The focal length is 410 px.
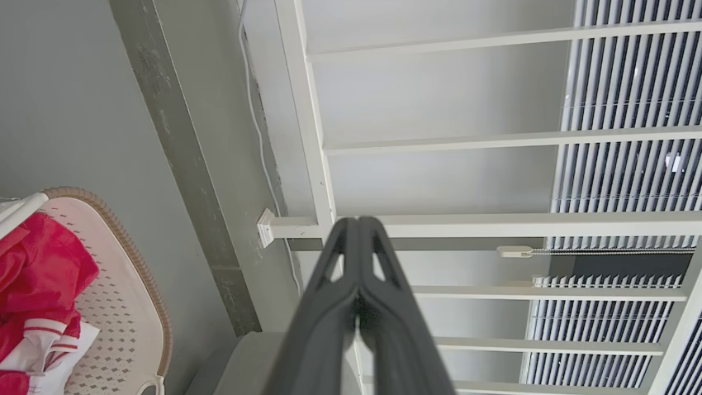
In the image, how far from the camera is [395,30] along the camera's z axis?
0.955 metres

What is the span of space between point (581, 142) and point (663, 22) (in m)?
0.244

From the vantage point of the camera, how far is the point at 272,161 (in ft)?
3.555

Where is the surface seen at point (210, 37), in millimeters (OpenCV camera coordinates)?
(-273, -311, 784)

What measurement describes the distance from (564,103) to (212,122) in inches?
26.69

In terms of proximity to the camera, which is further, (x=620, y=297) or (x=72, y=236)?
(x=620, y=297)

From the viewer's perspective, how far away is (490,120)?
3.395 ft

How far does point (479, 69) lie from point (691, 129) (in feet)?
1.431

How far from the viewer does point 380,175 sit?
1138 mm

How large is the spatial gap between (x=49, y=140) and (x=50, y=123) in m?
0.023

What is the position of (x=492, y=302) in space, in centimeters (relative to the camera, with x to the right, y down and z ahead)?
(40.4, 30.0, 115.3)

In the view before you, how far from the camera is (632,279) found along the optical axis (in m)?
1.006

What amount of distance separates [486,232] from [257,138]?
22.74 inches

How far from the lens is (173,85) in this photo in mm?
678

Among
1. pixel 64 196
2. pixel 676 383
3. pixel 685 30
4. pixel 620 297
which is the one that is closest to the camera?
pixel 64 196

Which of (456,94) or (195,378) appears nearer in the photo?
(195,378)

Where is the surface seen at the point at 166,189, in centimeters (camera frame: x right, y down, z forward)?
(-34.3, -1.5, 74.5)

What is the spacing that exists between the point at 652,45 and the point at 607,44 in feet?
0.252

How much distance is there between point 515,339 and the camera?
108.0 centimetres

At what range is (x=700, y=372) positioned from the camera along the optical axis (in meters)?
1.134

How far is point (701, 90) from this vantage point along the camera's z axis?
0.721 m

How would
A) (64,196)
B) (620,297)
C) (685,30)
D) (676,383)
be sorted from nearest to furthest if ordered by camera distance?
1. (64,196)
2. (685,30)
3. (620,297)
4. (676,383)

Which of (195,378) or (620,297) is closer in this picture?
(195,378)
